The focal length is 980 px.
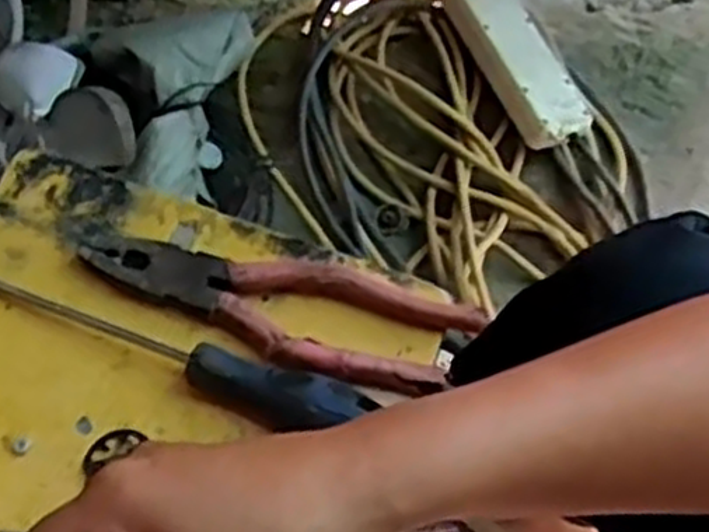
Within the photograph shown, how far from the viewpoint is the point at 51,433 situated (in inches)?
17.55

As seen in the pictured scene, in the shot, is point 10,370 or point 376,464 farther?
point 10,370

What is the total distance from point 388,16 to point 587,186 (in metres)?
0.281

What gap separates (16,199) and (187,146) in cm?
45.0

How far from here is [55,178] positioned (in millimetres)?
501

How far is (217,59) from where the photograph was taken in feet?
3.247

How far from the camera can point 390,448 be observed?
333mm

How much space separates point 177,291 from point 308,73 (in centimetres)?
63.6

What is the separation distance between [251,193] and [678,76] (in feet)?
1.608

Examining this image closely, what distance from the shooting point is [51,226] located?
1.612ft

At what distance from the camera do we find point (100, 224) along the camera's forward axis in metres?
0.493

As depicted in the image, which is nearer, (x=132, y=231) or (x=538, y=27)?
(x=132, y=231)

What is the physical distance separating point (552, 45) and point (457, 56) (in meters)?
0.110

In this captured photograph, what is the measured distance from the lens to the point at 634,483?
1.157 feet

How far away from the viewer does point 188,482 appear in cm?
32.4

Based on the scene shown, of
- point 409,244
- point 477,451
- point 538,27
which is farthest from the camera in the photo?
point 538,27

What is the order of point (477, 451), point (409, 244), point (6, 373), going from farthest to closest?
point (409, 244) > point (6, 373) > point (477, 451)

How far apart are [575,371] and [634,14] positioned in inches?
35.93

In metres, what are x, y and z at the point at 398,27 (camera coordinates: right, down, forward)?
(0.045, -0.253, 1.098)

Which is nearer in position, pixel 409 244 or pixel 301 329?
pixel 301 329

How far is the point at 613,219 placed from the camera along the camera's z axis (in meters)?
1.019

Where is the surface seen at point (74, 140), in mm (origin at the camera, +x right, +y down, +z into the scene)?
(-252, -111, 890)

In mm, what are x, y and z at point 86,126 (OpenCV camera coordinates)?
(-239, -122, 881)
